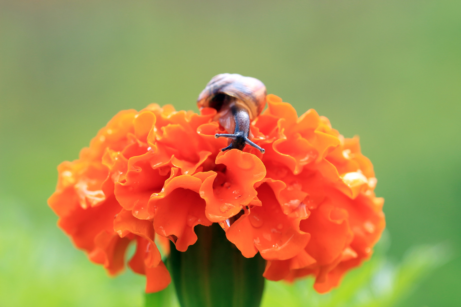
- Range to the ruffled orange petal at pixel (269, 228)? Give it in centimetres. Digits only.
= 7.2
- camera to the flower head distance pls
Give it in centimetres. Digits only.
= 7.2
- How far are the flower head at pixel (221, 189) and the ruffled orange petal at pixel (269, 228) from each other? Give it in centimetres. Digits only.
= 0.9
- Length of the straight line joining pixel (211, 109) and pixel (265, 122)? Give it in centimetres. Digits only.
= 1.0
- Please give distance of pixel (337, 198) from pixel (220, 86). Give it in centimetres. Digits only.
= 2.8
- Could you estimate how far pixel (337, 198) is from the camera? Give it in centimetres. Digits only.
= 8.0
